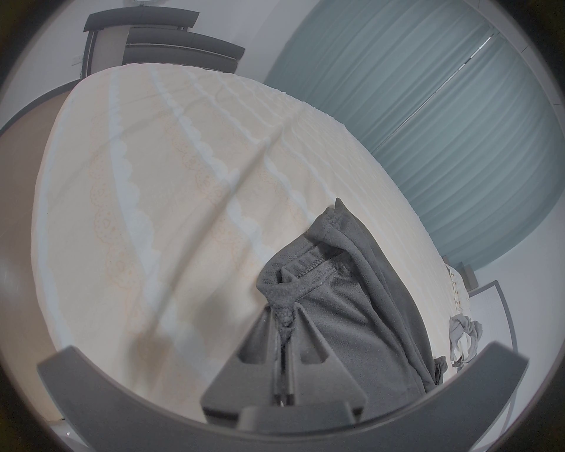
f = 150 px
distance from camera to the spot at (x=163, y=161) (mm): 98
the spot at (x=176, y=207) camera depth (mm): 89
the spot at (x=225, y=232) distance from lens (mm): 103
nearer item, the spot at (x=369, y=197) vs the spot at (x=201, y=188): spot at (x=201, y=188)
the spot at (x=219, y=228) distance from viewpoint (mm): 102
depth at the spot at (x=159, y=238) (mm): 74
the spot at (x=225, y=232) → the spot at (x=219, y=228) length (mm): 5
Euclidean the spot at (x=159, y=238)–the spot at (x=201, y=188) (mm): 50
